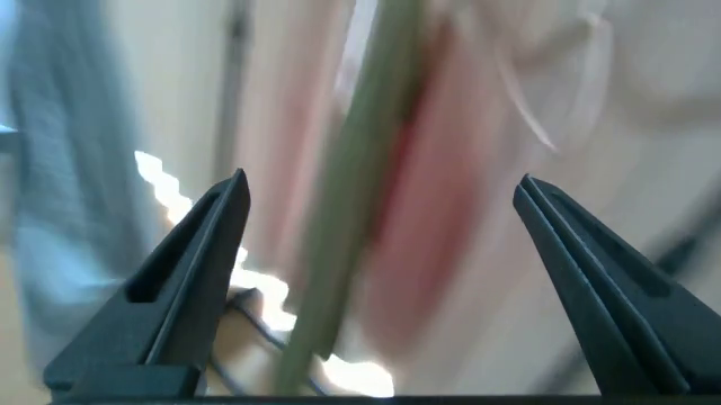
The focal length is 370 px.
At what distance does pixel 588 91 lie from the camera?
0.441 meters

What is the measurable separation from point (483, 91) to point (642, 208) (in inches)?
9.87

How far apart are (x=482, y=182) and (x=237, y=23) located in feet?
1.846

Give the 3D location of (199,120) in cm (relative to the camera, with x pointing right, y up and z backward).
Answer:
(-39.1, 20.6, -89.3)

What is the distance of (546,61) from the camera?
0.453 meters

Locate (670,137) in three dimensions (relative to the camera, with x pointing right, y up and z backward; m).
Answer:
(0.357, 0.076, -0.411)

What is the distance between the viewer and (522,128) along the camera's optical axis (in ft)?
1.636

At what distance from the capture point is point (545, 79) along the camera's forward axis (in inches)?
18.15

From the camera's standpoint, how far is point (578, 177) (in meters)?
0.480

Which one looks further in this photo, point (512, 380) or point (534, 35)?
point (512, 380)

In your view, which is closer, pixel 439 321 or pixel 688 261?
pixel 688 261

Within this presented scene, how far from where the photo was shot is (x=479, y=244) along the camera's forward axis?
1.955 feet

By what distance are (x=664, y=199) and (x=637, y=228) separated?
0.155 ft

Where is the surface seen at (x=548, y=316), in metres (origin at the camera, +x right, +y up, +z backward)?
(0.301, -0.179, -0.576)

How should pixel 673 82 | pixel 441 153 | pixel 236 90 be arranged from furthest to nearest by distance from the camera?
pixel 236 90
pixel 441 153
pixel 673 82

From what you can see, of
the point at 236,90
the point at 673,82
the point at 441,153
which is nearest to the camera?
the point at 673,82

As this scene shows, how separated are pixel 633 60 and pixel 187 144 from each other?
3.046 ft

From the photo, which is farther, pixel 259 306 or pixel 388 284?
pixel 259 306

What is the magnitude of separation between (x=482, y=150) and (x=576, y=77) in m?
0.149

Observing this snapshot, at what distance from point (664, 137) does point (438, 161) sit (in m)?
0.279

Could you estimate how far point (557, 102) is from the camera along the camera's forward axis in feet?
1.521

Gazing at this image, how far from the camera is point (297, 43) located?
0.668 m

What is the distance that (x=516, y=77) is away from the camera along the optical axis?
0.479 metres
